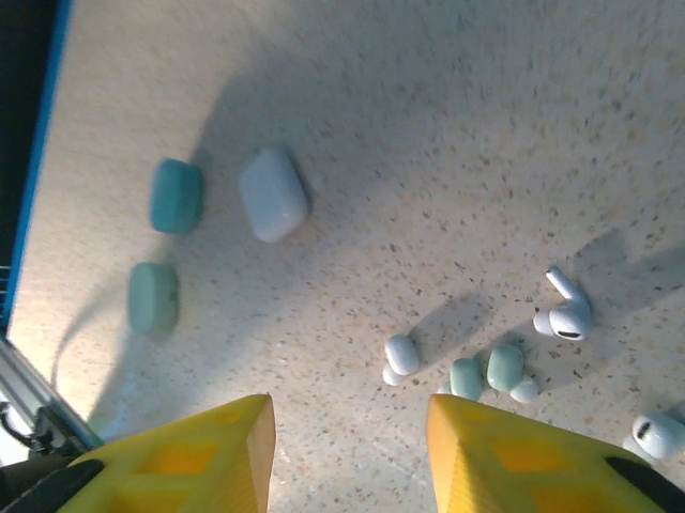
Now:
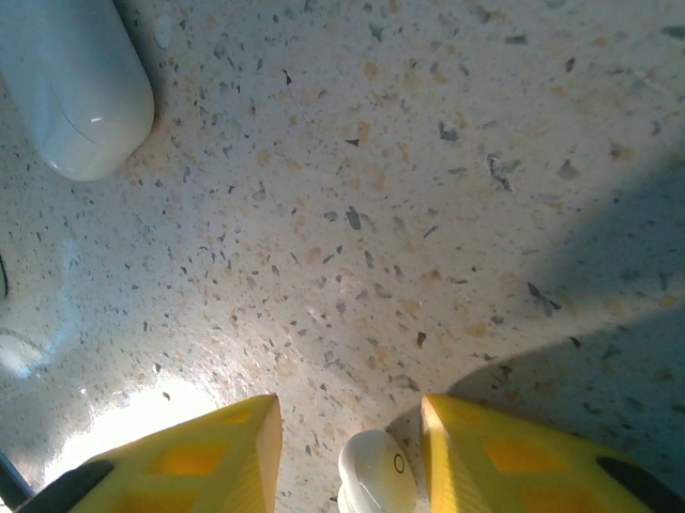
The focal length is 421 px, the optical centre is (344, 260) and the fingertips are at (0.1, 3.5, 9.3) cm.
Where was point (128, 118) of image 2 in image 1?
[299, 213]
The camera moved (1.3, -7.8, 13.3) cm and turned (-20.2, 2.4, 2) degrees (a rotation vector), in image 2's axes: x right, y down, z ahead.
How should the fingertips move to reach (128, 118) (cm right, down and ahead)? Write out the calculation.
In image 1: (299, 213)
Lens distortion: small
With the camera's turn undone = (299, 213) rotated by (20.2, -2.4, -2) degrees = (270, 51)
Parallax in x = 270 - 128 = 142 px
Pixels from centre = 270 - 344 = -74 px
Depth = (focal length × move right - pixels from centre × move ahead) / parallax = (421 × 1.3 - (-74) × 13.3) / 142 = (547.3 - (-984.2)) / 142 = 1531.5 / 142 = 10.8 cm
Right of the camera = (x - centre x) × depth / focal length = (128 - 344) × 10.8 / 421 = -5.5 cm
Down from the camera = (y - centre y) × depth / focal length = (118 - 260) × 10.8 / 421 = -3.6 cm
From the fingertips = (right, down, depth) - fingertips = (-5.5, -3.6, 10.8) - (0.1, 3.5, 9.3) = (-5.6, -7.1, 1.5) cm
If I closed now, would that point be between the fingertips? no
